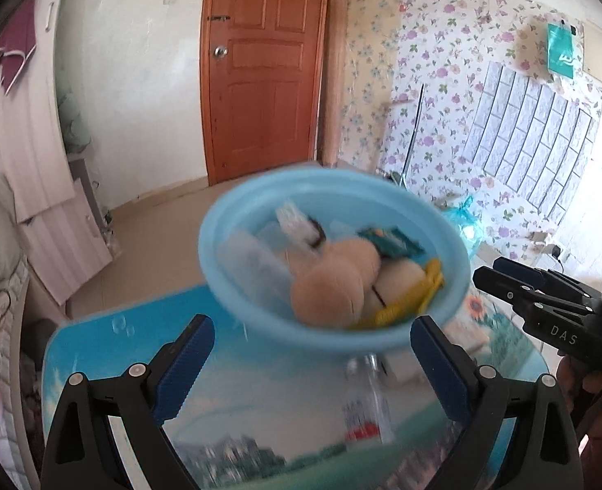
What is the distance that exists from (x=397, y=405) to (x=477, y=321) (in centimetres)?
15.8

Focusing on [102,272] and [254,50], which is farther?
[254,50]

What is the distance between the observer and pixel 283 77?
1.424m

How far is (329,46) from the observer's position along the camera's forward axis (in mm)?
1370

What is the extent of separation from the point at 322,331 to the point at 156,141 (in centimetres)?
151.8

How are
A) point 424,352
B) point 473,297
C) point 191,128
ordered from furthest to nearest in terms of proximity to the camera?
point 191,128
point 473,297
point 424,352

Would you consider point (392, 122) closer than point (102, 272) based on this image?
No

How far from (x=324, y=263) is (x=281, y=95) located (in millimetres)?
1719

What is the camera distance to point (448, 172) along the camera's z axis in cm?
120.0

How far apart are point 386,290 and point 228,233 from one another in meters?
0.154

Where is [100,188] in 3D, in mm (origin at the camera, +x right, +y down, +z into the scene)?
(-1187, -330, 1108)

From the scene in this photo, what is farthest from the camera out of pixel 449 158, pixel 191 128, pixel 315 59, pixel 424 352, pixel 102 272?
pixel 315 59

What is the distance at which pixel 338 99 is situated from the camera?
5.199 feet

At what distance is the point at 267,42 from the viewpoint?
1194 millimetres

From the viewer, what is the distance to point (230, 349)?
0.728 ft

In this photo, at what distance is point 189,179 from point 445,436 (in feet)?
5.579

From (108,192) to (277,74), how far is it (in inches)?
51.41

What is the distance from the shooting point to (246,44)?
3.738ft

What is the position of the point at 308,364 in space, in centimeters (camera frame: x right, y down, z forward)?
(0.6, 11.0, 21.5)

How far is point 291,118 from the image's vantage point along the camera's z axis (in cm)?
167.6

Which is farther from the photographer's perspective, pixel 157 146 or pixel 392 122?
pixel 392 122

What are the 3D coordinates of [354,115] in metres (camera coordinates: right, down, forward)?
(0.374, -0.917, 1.592)

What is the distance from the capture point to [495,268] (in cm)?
18.7
